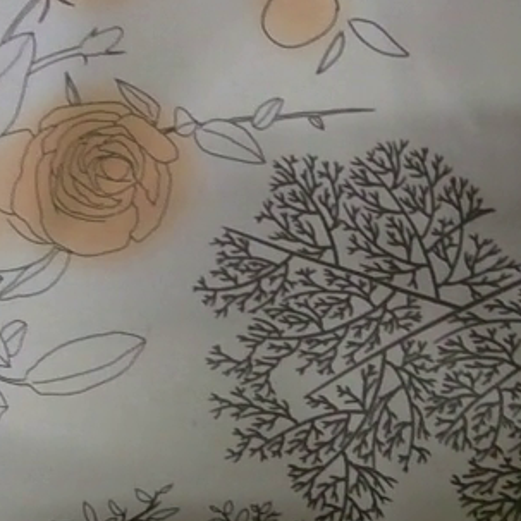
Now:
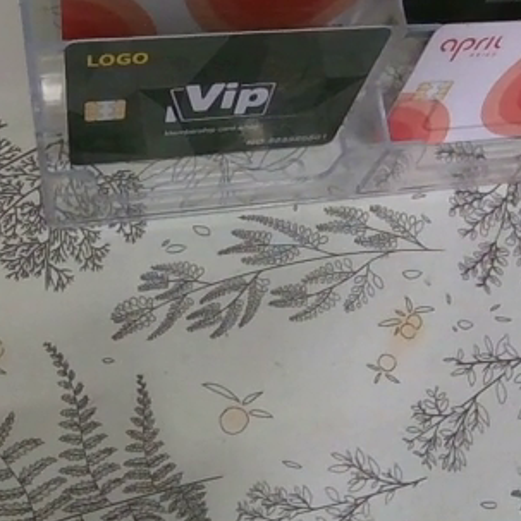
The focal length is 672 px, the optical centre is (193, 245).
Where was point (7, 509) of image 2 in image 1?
out of view
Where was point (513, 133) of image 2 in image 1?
out of view
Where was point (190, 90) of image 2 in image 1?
out of view
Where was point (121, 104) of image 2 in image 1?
out of view
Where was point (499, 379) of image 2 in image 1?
out of view
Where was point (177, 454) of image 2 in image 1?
out of view
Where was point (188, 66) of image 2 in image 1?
out of view
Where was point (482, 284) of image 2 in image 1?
out of view
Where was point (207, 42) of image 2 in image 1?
out of view
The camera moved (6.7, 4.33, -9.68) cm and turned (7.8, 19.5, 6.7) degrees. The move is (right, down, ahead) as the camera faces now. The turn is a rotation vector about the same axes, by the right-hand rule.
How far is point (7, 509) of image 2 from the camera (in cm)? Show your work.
Match in image 1: out of view, so can't triangulate
Estimated depth ≈ 18.1 cm
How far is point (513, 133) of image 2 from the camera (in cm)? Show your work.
Match in image 1: out of view, so can't triangulate
Estimated depth ≈ 23.3 cm
